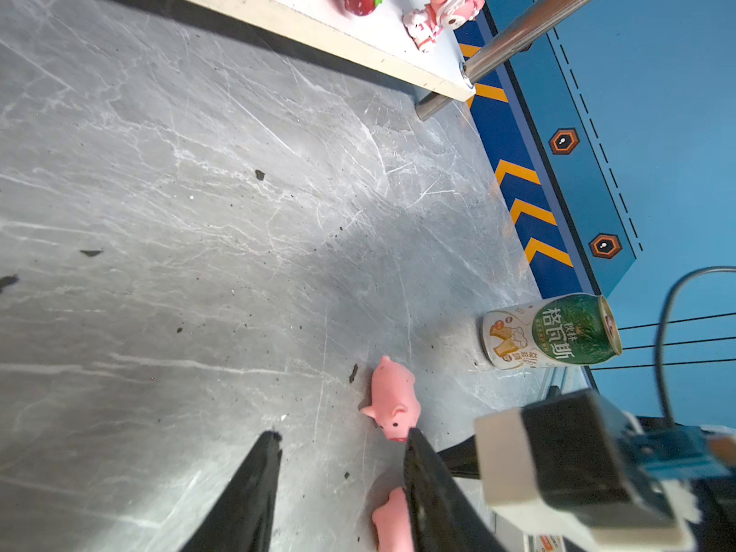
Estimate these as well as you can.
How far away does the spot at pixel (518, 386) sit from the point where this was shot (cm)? Approx. 41.9 cm.
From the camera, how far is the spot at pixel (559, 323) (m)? Approx. 0.316 m.
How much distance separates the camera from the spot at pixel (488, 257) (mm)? Approx. 465 mm.
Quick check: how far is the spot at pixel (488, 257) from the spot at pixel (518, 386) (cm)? Approx. 16.6 cm.
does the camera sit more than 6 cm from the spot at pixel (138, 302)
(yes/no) Yes.
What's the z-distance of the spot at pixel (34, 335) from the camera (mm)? Approx. 103 mm.
